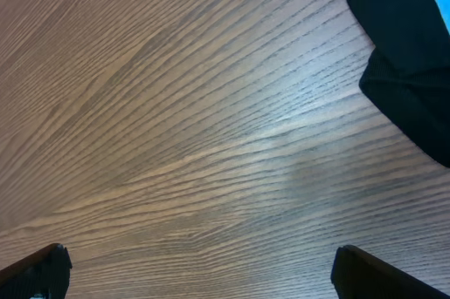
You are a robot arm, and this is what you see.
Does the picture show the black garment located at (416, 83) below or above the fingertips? The black garment located at (416, 83) appears above the fingertips in the picture.
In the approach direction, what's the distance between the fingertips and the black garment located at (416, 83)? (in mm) I'd say 109 mm.
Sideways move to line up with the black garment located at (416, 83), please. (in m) Looks like 0.135 m right.
